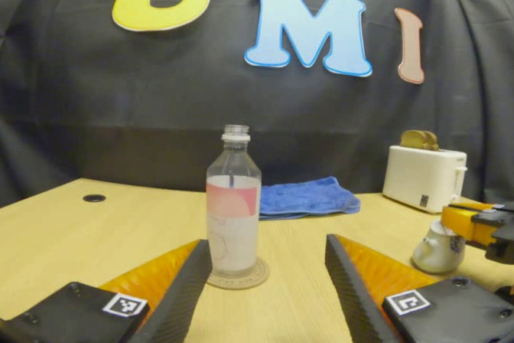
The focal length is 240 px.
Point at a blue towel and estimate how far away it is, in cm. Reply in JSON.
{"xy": [297, 200], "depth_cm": 52.8}
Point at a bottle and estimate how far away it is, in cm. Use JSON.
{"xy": [232, 171], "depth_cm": 25.6}
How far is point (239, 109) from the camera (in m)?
0.61
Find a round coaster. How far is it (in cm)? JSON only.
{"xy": [242, 282], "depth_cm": 24.5}
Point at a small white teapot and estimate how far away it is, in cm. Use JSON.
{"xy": [440, 252], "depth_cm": 21.7}
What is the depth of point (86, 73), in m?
0.55
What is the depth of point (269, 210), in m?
0.48
